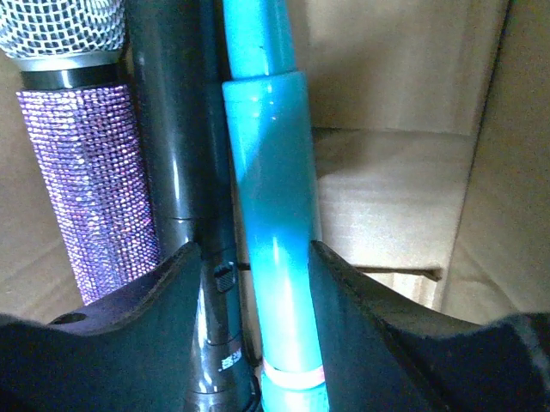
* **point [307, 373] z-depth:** 16.6 centimeters
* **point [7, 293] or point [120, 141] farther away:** point [7, 293]
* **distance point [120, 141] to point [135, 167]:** 1.3 centimeters
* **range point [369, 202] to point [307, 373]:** 8.3 centimeters
